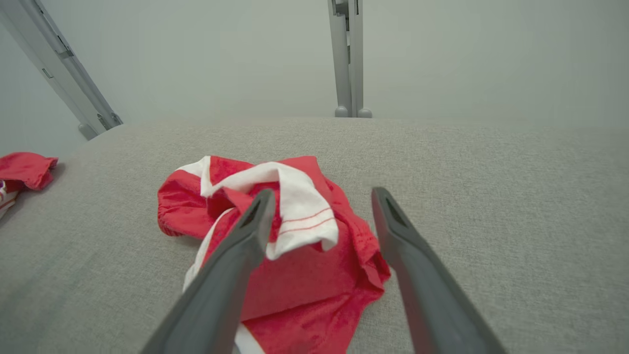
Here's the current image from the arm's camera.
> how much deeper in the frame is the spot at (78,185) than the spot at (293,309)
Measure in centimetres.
20.7 centimetres
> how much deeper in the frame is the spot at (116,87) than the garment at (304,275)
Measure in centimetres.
77.6 centimetres
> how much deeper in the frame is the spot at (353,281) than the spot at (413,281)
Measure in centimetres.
9.6 centimetres
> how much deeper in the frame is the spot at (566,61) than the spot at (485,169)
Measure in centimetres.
20.8 centimetres
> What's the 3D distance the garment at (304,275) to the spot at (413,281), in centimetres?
8.5 centimetres
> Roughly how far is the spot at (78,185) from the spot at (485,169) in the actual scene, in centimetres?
55.0 centimetres
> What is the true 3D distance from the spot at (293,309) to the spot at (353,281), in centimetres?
4.3 centimetres
